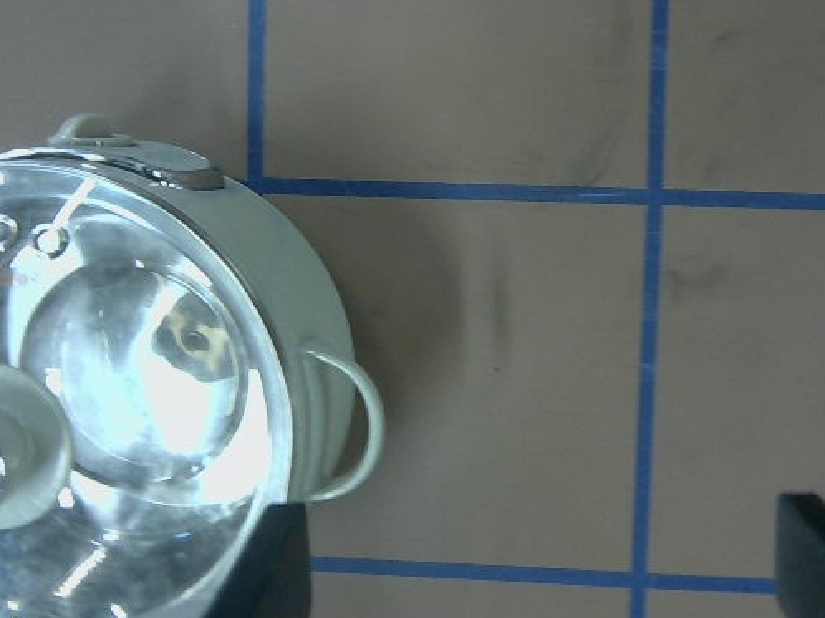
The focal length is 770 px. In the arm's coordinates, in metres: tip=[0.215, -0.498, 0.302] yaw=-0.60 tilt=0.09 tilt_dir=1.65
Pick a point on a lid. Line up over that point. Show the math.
Lid: pixel (120, 420)
Spot straight below the gripper: (531, 315)
Offset right in the picture ~ -0.225 m
Offset up in the picture ~ -0.048 m
Picture right, in the arm's axes = (cos(yaw), sin(yaw)) = (cos(-0.60), sin(-0.60)) = (0.825, -0.565)
Picture up, in the arm's axes = (-sin(yaw), cos(yaw)) = (0.565, 0.825)
Move = offset right * picture right + offset up * picture up = -0.225 * (0.825, -0.565) + (-0.048) * (0.565, 0.825) = (-0.213, 0.088) m
New position = tip + move = (0.215, -0.498) + (-0.213, 0.088) = (0.002, -0.410) m
Length of the move = sqrt((-0.213)**2 + 0.088**2) = 0.230 m
Lined up before the move (within 0.02 m)? 0.230 >= 0.02, so no
